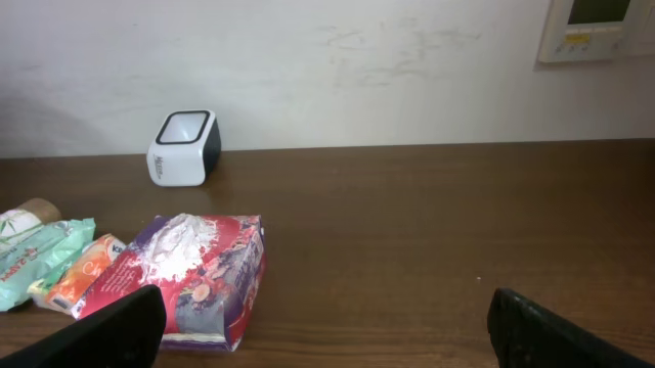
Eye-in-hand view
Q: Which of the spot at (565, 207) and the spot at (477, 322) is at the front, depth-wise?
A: The spot at (477, 322)
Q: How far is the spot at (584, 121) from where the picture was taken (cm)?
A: ~58.6cm
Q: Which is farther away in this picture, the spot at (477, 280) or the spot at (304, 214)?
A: The spot at (304, 214)
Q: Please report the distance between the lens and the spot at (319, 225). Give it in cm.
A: ~41.7cm
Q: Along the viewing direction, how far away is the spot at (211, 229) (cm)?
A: ~31.4cm
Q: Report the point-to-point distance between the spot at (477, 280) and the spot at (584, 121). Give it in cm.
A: ~45.9cm
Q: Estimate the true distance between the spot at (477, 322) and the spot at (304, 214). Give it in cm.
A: ~23.6cm
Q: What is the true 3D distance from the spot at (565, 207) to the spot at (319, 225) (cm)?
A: ~31.6cm
